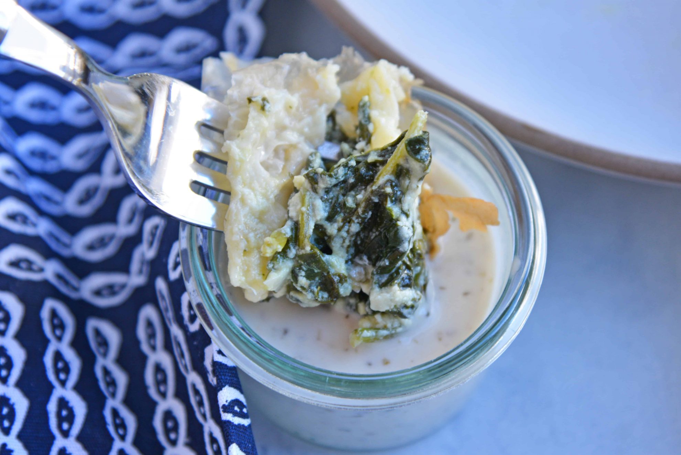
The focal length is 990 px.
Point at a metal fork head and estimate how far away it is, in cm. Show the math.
Position in the image: (167, 142)
Edge pixels: (104, 73), (223, 228)
Size in the image = sqrt((223 - 104)^2 + (228 - 73)^2) = 195 px
Actual size ≈ 3.9 cm
Depth = focal length * actual size / size in the image = 990 * 3.9 / 195 = 19.8 cm
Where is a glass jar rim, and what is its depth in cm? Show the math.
Position in the image: (403, 379)
Edge pixels: (231, 357), (544, 237)
Size in the image = sqrt((544 - 231)^2 + (357 - 237)^2) = 335 px
Actual size ≈ 6.8 cm
Depth = focal length * actual size / size in the image = 990 * 6.8 / 335 = 20.1 cm
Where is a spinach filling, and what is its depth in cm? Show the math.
Position in the image: (356, 229)
Edge pixels: (352, 342), (366, 97)
Size in the image = sqrt((366 - 352)^2 + (342 - 97)^2) = 245 px
Actual size ≈ 4.9 cm
Depth = focal length * actual size / size in the image = 990 * 4.9 / 245 = 19.8 cm
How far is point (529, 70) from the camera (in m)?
0.270
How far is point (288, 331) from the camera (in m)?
0.208
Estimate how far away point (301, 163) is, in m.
0.205
